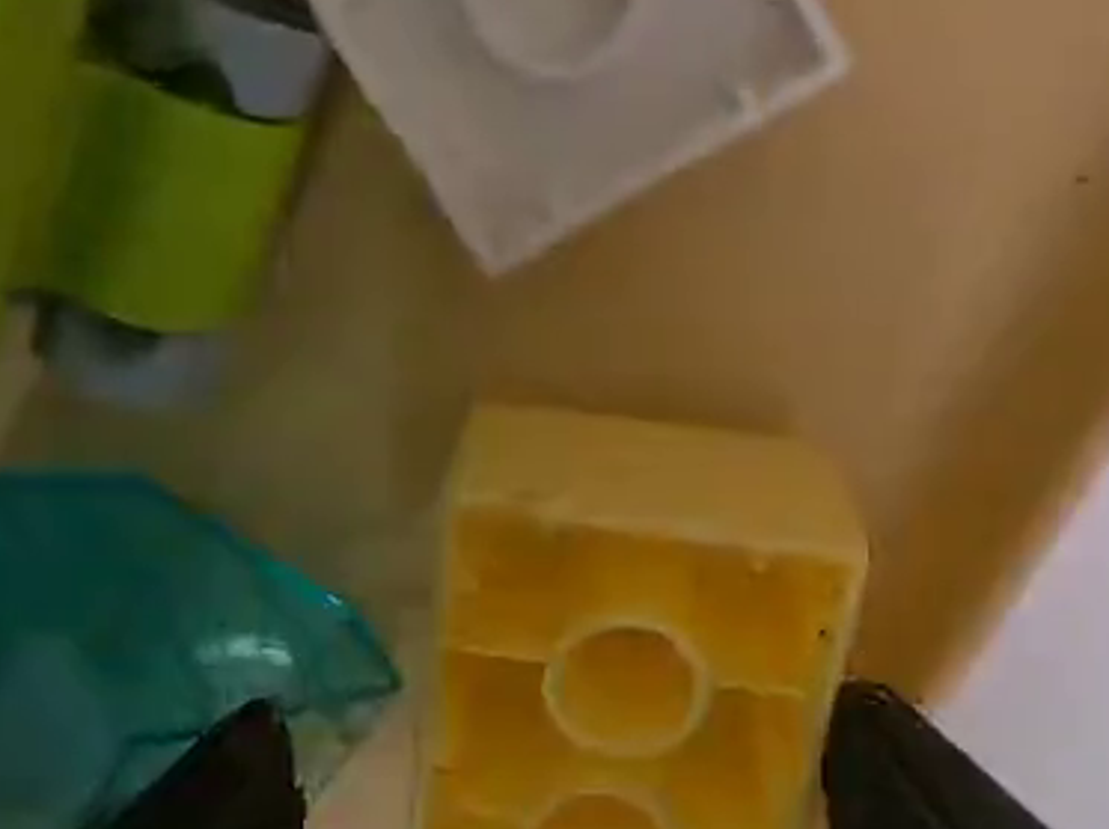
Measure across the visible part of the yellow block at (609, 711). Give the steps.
Real span ~ 3.1 cm
Endpoints: (431, 686), (822, 742)
Apparent span = sqrt((822 - 431)**2 + (742 - 686)**2) = 395 px
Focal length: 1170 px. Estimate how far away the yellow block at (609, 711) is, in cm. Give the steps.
Depth = focal length * real span / apparent span = 1170 * 3.1 / 395 = 9.2 cm
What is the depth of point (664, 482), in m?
0.093
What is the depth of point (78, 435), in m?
0.112
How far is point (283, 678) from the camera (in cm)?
10.5
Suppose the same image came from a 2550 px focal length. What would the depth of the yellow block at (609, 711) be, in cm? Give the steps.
Depth = focal length * real span / apparent span = 2550 * 3.1 / 395 = 20.0 cm
